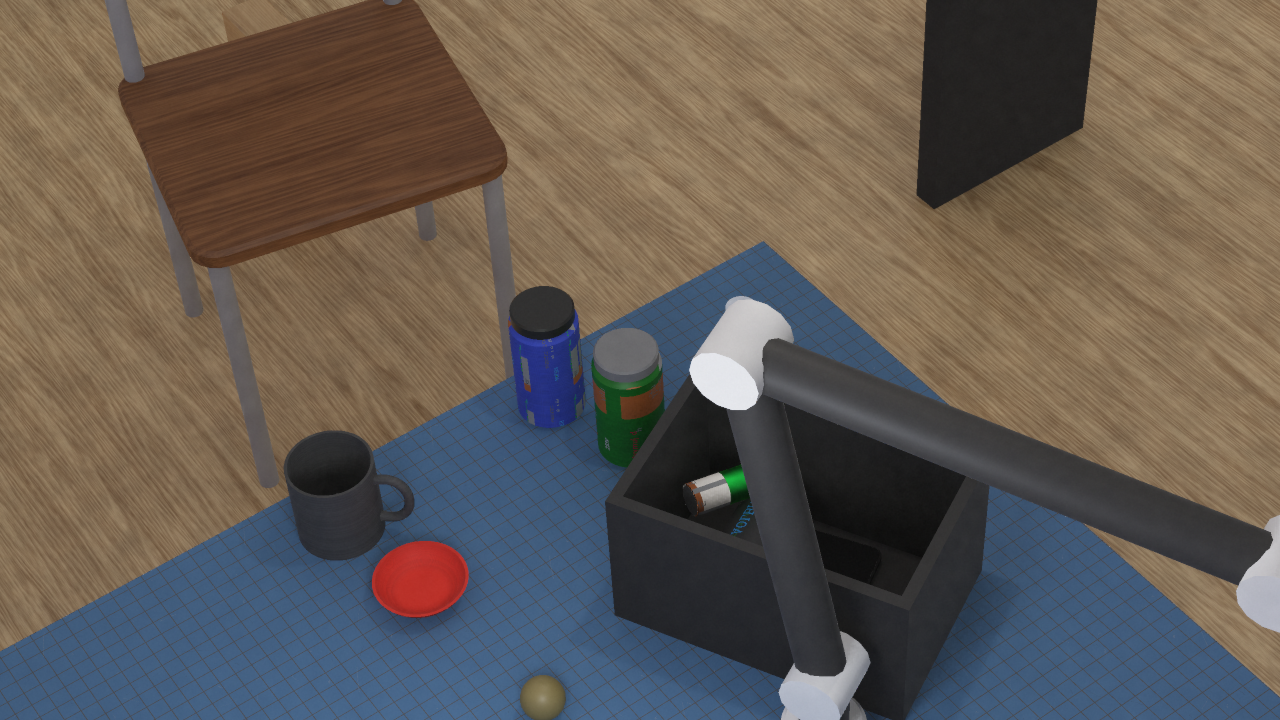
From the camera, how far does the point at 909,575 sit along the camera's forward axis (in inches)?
91.65

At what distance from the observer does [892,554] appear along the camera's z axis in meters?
2.347

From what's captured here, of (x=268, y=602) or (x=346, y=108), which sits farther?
(x=346, y=108)

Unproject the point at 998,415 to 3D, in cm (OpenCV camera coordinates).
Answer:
(51.3, 7.9, 342.1)

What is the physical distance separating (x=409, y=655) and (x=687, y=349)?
1.576 feet

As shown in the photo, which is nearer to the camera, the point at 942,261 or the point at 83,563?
the point at 83,563

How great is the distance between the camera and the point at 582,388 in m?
2.475

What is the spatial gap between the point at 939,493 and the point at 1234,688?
0.326 meters

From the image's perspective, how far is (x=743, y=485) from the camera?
2.285 meters

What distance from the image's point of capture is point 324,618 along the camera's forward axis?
2328 millimetres

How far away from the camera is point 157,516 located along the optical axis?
3362 mm

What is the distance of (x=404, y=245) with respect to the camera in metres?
3.724

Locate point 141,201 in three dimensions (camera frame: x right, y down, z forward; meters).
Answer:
(-0.797, -0.253, 3.823)

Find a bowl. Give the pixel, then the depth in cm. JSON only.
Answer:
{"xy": [420, 579], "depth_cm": 235.1}

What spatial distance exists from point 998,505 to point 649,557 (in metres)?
0.389

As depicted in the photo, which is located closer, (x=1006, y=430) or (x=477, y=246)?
(x=1006, y=430)

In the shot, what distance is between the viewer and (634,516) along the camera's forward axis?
2186 mm

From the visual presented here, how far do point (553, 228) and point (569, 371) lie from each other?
1.323 m
